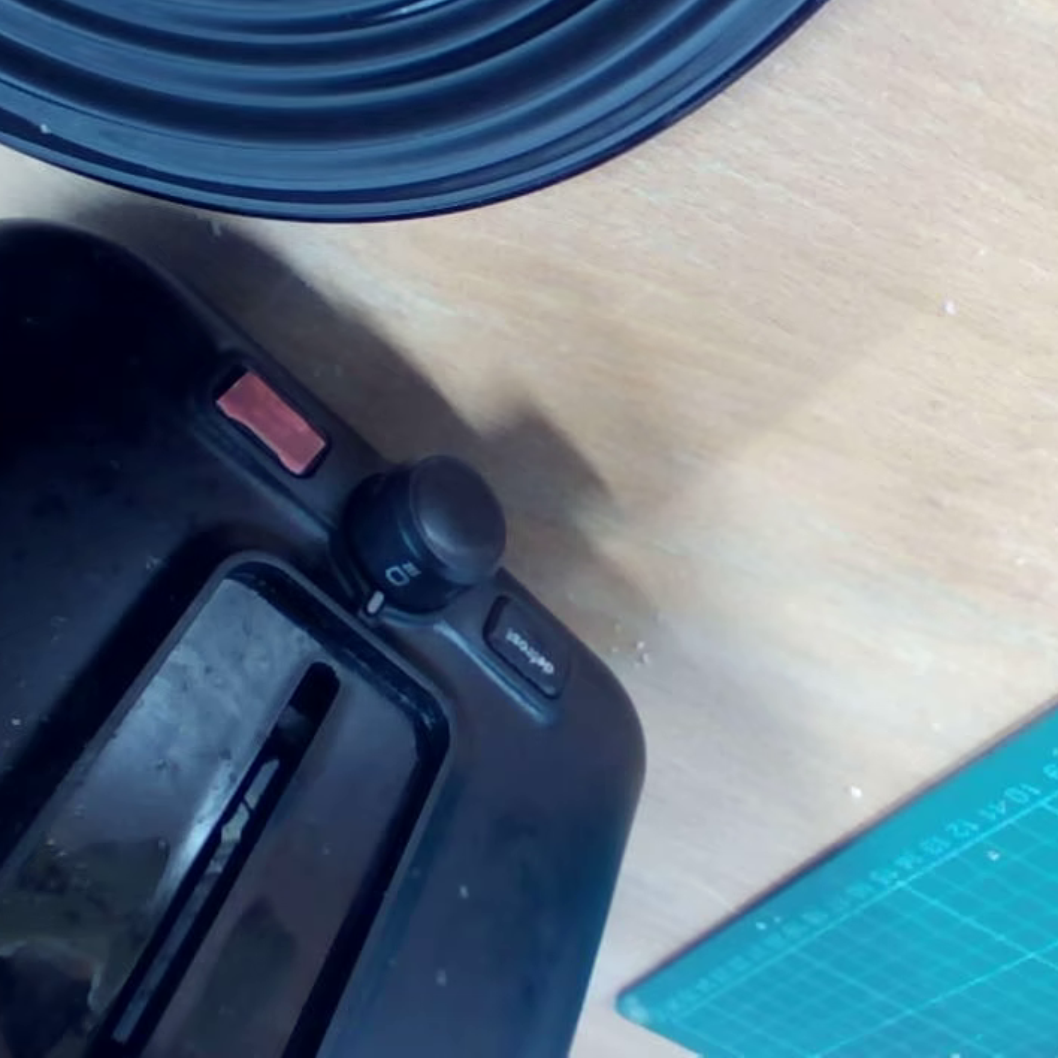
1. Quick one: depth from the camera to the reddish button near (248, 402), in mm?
about 270mm
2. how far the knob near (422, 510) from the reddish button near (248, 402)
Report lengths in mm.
about 49mm
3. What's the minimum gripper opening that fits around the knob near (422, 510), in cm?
about 4cm
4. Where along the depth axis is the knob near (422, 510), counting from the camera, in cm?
about 27cm
